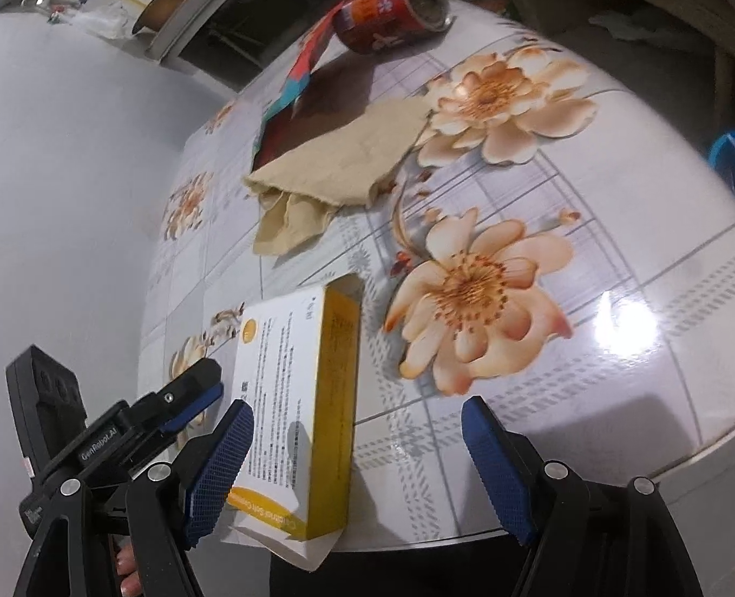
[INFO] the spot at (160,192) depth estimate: 57.6 centimeters
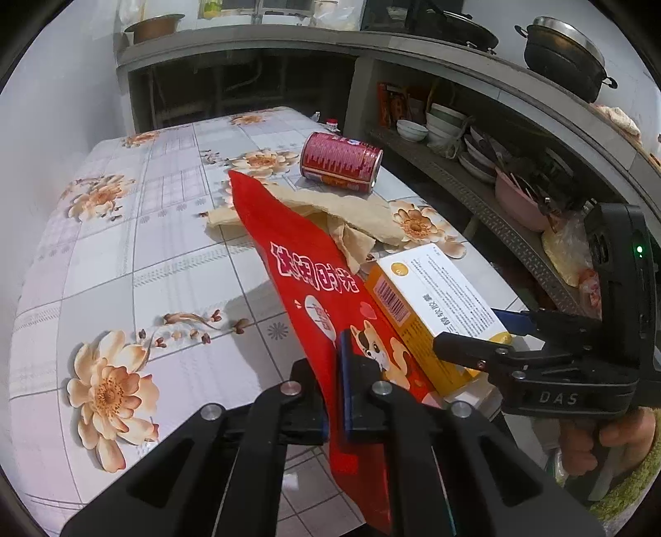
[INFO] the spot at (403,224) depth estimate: 27.7 centimeters
